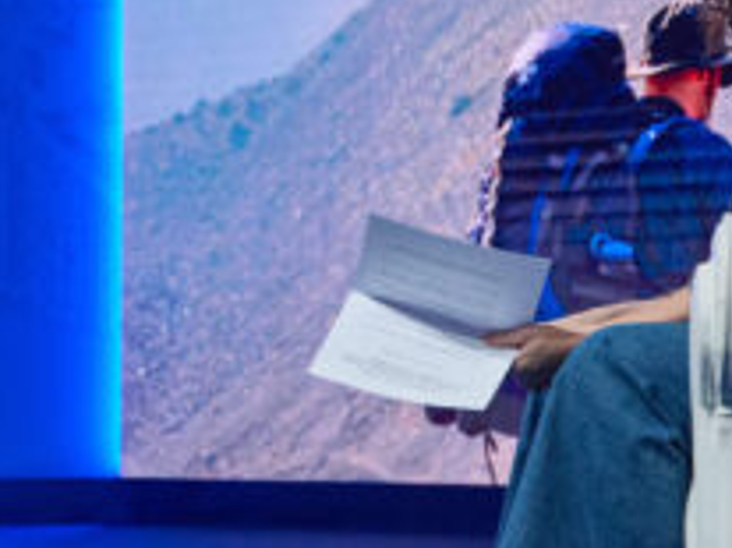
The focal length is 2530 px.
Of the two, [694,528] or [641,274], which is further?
[641,274]

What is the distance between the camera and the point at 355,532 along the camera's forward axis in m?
5.83

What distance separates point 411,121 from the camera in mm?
5729

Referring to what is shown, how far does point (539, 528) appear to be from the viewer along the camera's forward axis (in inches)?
95.9

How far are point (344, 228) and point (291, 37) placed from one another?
46cm

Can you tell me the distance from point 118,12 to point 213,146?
1.47 feet

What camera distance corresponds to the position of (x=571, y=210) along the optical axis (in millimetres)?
5437

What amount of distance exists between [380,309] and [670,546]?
15.3 inches

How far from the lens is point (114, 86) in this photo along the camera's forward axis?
6.13m

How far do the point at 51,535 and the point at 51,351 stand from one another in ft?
1.77

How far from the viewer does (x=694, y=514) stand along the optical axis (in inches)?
91.7

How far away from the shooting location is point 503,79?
5599 millimetres

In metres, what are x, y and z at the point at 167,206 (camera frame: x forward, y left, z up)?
(6.01, 0.47, 0.16)

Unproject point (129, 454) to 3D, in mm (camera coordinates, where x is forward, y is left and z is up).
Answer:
(6120, 572, -436)

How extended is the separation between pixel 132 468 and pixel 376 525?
65cm

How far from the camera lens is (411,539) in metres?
5.64

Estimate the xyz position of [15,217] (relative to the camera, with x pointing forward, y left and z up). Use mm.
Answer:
(6118, 849, 137)

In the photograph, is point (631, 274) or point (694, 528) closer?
point (694, 528)

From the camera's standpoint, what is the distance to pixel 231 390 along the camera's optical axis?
597cm

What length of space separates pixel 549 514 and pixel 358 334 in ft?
0.89
